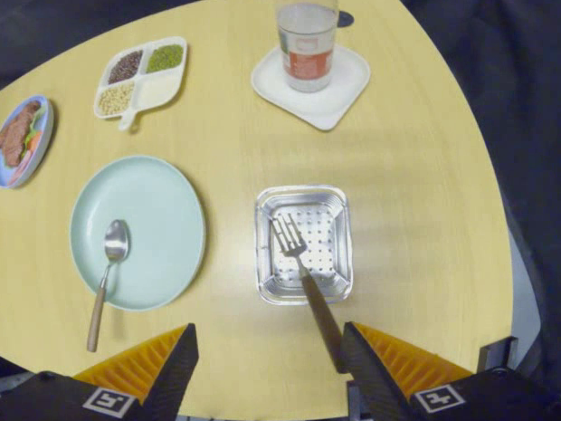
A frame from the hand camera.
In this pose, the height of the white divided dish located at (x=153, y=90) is 0.020 m.
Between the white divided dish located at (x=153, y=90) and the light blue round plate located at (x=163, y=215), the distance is 0.215 m.
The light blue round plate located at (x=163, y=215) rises 0.017 m from the table.
